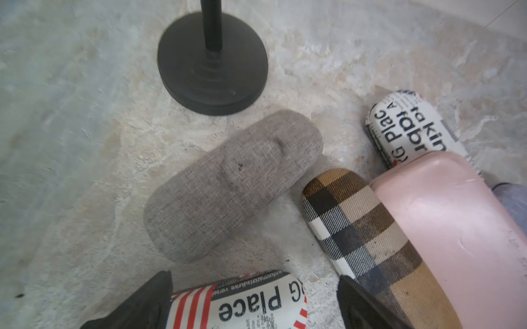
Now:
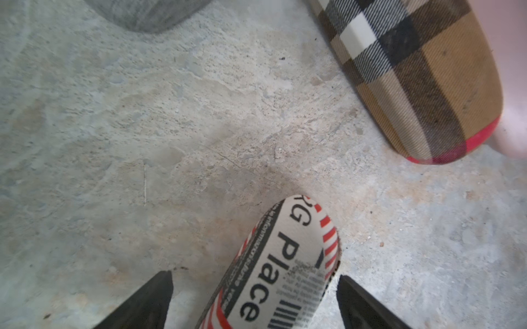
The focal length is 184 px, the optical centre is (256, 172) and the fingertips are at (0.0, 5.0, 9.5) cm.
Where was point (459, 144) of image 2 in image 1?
out of view
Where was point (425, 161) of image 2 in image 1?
out of view
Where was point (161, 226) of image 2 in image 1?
out of view
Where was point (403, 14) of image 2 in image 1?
[372, 264]
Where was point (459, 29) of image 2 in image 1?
[414, 278]
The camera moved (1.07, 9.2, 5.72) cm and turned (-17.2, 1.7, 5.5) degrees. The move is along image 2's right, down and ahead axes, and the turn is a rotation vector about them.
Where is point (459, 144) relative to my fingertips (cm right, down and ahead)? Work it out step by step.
In image 1: out of view, so can't triangulate
Estimated depth ≈ 11.1 cm
Right of the camera = (x - centre x) * depth / focal length = (459 - 256) * 11.1 / 184 = 12.2 cm
Down from the camera = (y - centre y) * depth / focal length = (144 - 172) * 11.1 / 184 = -1.7 cm
Offset = (right, down, depth) - fingertips = (12.2, -1.7, 11.1) - (0.0, 5.0, 9.5) = (12.2, -6.7, 1.6) cm
Between the fingers? no
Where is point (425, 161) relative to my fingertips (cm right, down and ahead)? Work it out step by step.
In image 1: out of view, so can't triangulate
Estimated depth ≈ 12.1 cm
Right of the camera = (x - centre x) * depth / focal length = (425 - 256) * 12.1 / 184 = 11.1 cm
Down from the camera = (y - centre y) * depth / focal length = (161 - 172) * 12.1 / 184 = -0.7 cm
Offset = (right, down, depth) - fingertips = (11.1, -0.7, 12.1) - (0.0, 5.0, 9.5) = (11.1, -5.7, 2.6) cm
Between the fingers? no
